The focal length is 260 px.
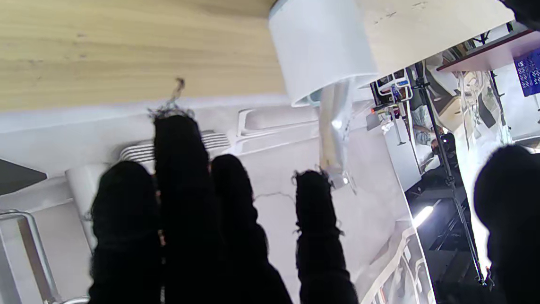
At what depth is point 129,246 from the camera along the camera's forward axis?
8.7 centimetres

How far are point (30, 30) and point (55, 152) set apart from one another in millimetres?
273

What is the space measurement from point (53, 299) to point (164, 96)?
1.217 ft

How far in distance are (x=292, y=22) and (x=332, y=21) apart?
4.1cm

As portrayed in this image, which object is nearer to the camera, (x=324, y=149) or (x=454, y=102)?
(x=324, y=149)

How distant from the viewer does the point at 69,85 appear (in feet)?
1.112

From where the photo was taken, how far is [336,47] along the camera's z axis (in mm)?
258

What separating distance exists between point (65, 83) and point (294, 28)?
0.966 feet

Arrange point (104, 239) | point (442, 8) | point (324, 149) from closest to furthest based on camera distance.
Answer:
1. point (104, 239)
2. point (324, 149)
3. point (442, 8)

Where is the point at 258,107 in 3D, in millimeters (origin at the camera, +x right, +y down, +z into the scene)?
(-30, -118, 694)

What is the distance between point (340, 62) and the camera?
0.256m

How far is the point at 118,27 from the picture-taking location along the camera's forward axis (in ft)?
0.839

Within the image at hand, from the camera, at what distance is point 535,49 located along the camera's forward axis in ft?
5.328

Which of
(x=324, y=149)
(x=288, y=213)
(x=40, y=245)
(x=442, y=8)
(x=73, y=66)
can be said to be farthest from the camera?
(x=288, y=213)

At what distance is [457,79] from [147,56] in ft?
6.394

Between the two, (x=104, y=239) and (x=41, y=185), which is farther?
(x=41, y=185)

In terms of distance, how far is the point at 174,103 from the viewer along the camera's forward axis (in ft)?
1.791

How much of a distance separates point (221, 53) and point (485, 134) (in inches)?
88.46

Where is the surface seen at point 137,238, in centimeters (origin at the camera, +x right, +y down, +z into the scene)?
(-4.6, 3.0, 8.8)

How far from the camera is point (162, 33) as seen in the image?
0.291 metres

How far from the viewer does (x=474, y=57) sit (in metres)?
1.369

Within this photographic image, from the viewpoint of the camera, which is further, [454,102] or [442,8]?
[454,102]

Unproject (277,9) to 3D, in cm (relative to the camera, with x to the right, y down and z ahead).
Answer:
(0.8, -15.4, 28.5)
